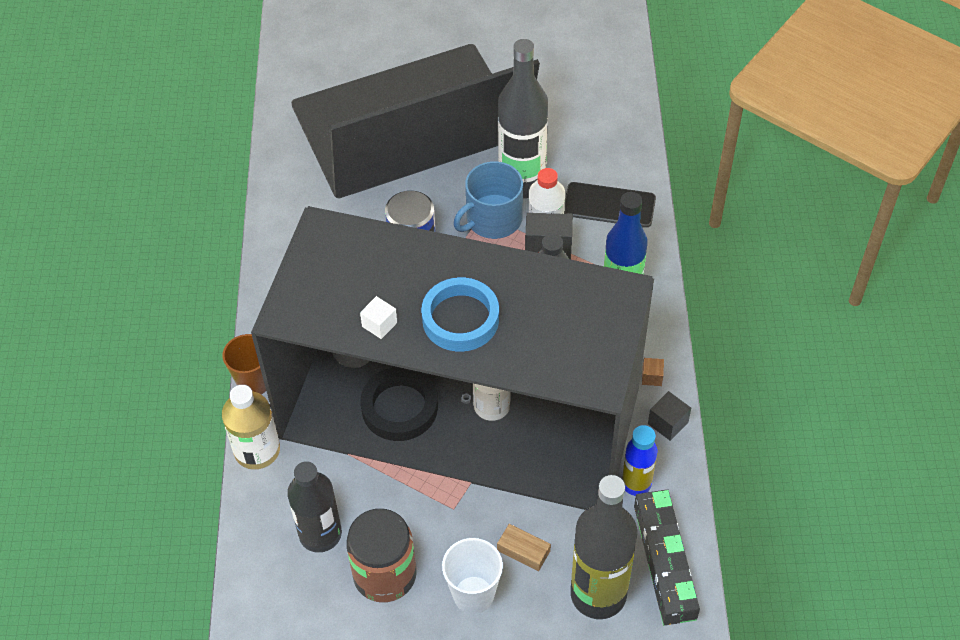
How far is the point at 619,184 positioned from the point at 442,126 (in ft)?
1.006

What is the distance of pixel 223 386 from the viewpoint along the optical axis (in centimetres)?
322.4

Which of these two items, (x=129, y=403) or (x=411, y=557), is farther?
(x=129, y=403)

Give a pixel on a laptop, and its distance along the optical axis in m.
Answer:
(404, 125), 2.198 m

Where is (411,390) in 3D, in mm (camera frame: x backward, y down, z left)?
(-2108, 103, 100)

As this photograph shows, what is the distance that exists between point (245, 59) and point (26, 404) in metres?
1.126

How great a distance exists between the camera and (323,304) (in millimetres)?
1869

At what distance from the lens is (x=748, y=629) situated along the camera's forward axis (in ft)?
9.447

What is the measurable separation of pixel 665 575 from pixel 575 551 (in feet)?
0.538

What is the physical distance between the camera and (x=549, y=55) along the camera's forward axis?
2496 mm

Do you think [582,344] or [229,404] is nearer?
[582,344]

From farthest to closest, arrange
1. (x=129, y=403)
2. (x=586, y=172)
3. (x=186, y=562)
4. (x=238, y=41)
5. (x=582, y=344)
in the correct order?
(x=238, y=41), (x=129, y=403), (x=186, y=562), (x=586, y=172), (x=582, y=344)

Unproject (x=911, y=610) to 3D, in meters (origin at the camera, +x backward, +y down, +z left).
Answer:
(-2.897, 0.583, -0.867)

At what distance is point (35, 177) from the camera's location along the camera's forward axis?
3.580 metres

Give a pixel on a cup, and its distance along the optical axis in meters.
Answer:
(472, 574), 1.936 meters

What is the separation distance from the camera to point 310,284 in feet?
6.192

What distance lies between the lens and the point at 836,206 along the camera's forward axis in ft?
11.441

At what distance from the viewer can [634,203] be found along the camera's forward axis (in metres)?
2.010

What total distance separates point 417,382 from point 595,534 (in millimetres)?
448
